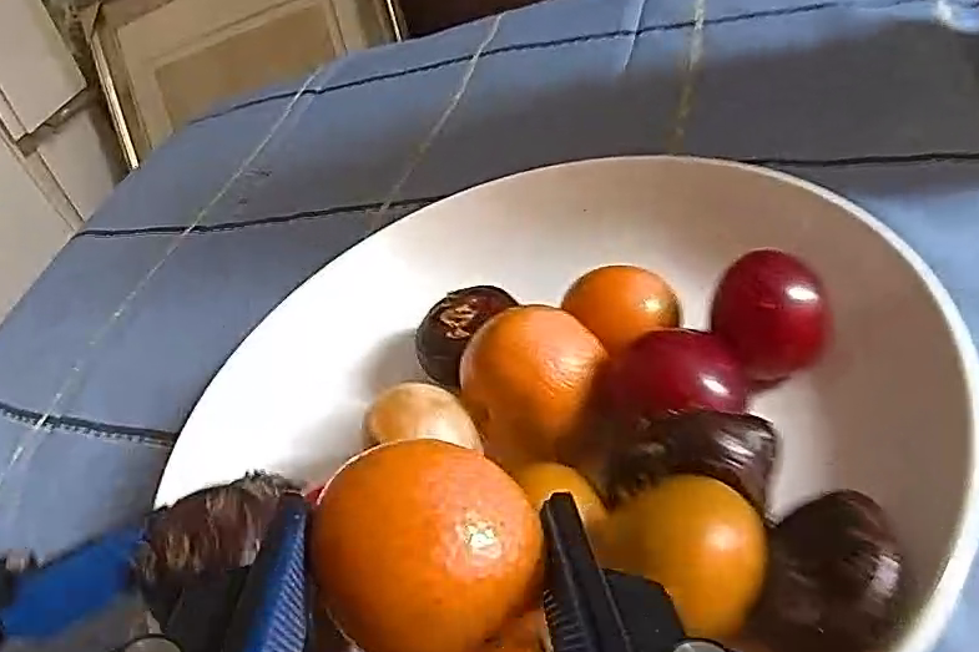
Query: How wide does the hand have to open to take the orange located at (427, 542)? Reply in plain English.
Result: Around 3.4 centimetres across.
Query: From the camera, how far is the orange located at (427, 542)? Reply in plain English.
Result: The orange located at (427, 542) sits about 10.5 centimetres away.
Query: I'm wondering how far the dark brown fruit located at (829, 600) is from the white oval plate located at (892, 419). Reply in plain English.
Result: approx 6.8 centimetres
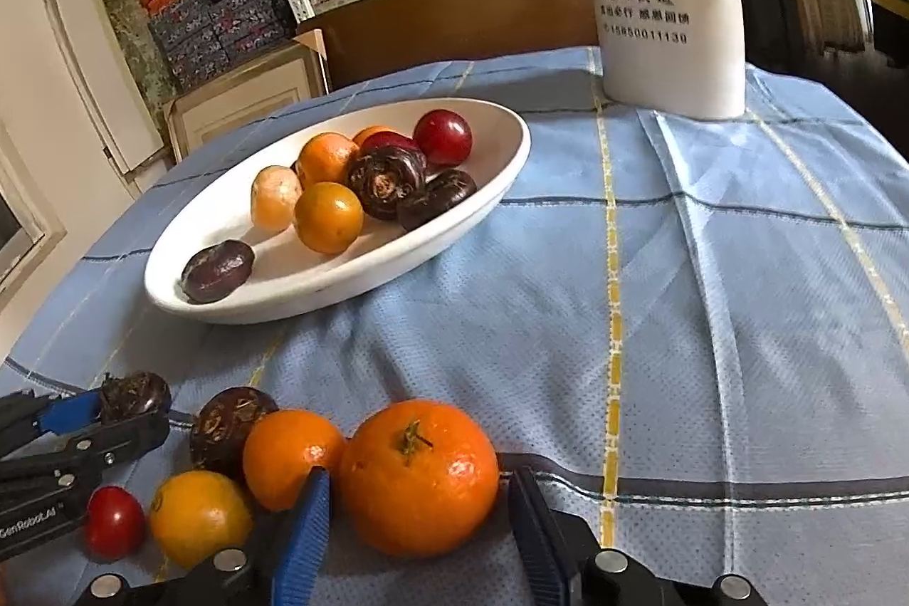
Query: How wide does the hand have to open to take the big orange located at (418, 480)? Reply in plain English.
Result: Around 4.3 centimetres across.
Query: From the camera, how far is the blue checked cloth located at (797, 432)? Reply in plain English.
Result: The blue checked cloth located at (797, 432) sits about 10.8 centimetres away.
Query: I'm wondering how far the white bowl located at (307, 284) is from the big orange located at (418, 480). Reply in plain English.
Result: approx 9.5 centimetres
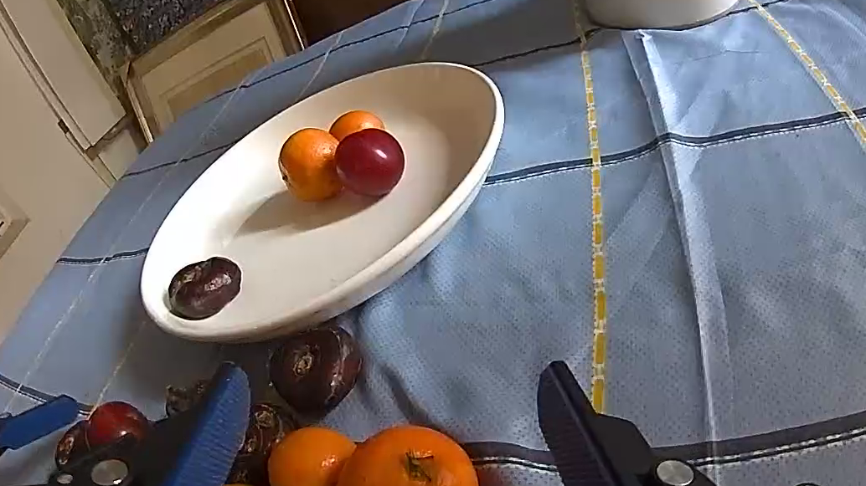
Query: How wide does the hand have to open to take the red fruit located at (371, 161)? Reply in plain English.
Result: Around 4.0 centimetres across.
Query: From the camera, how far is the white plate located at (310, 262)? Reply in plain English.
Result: The white plate located at (310, 262) sits about 29.4 centimetres away.
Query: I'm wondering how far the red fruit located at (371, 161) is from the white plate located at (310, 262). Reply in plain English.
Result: approx 6.8 centimetres
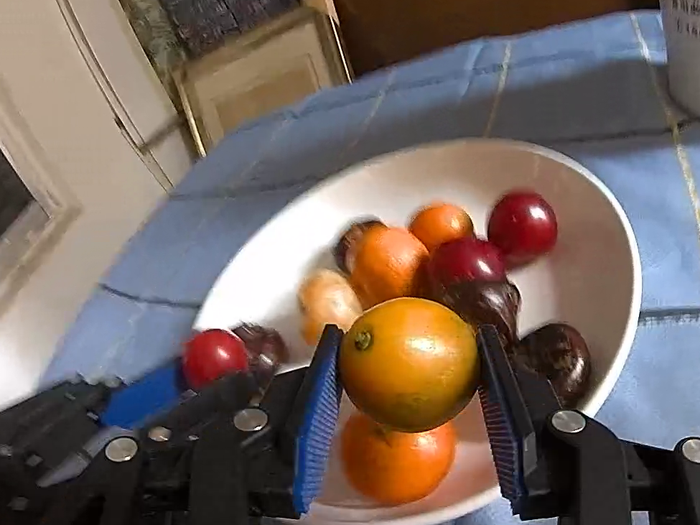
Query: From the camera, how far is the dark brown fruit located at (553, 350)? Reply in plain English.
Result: The dark brown fruit located at (553, 350) sits about 16.1 centimetres away.
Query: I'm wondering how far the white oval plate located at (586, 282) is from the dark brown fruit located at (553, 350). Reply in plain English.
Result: approx 5.8 centimetres
